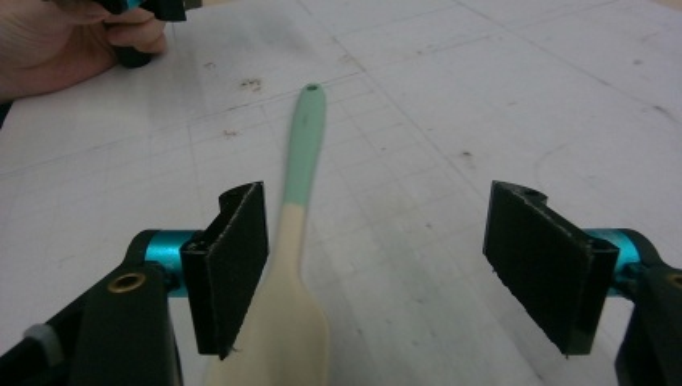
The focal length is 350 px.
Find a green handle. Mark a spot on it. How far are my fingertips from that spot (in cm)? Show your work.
Where the fingertips would meet: at (368, 212), depth ≈ 11.2 cm
Green handle: at (311, 105), depth ≈ 22.6 cm
Forward = object depth - fingertip depth = 22.6 - 11.2 = 11.4 cm
Right of the fingertips ≈ -2.8 cm
Down from the fingertips ≈ -6.3 cm
Distance = √(forward² + right² + down²) = √(11.4² + (-2.8)² + (-6.3)²) = 13.3 cm
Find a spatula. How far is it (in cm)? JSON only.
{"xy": [280, 356], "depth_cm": 12.3}
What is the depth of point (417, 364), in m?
0.119
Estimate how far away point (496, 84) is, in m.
0.227
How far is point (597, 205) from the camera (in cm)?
15.7
